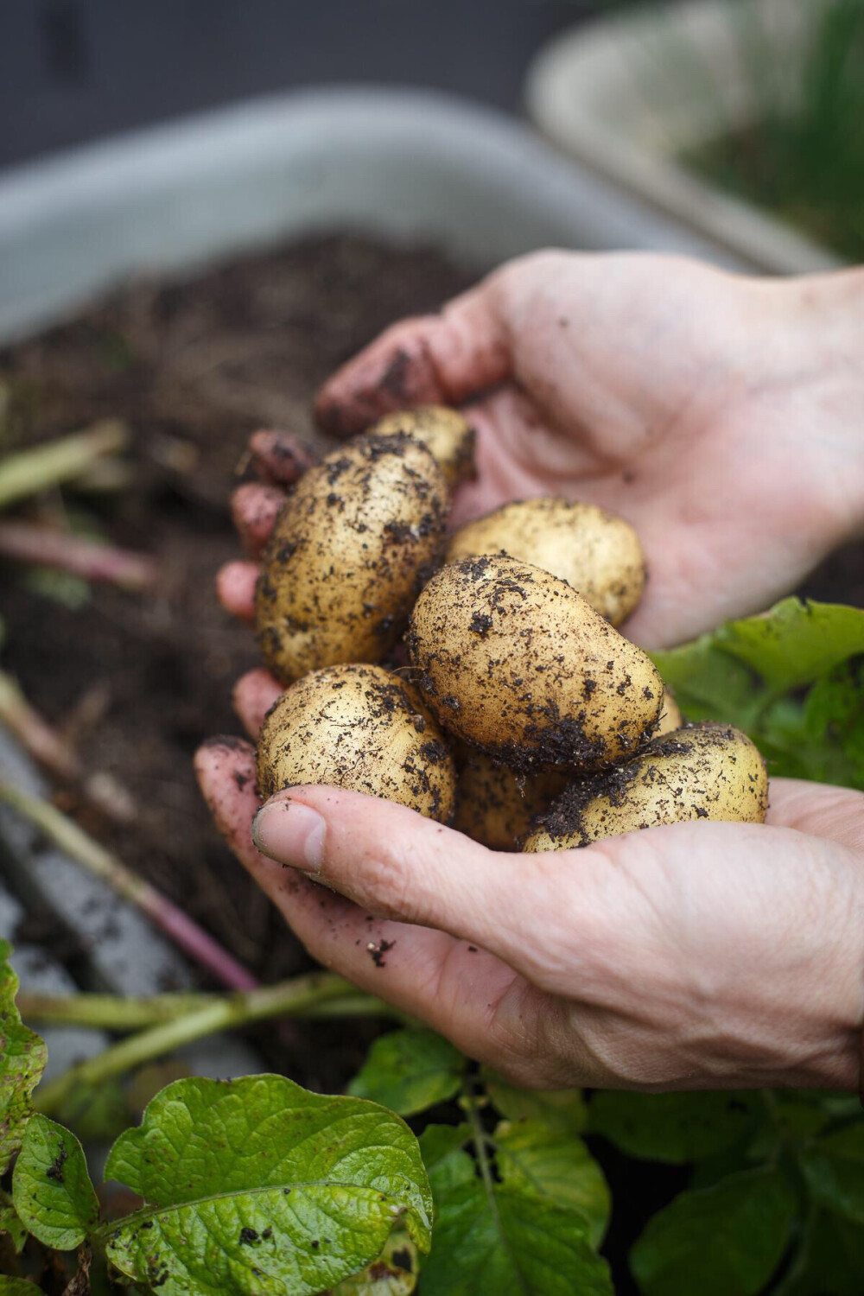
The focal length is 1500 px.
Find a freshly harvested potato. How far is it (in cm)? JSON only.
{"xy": [529, 669], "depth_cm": 32.4}
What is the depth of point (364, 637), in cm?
36.4
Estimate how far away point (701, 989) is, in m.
0.28
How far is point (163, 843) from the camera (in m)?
0.43
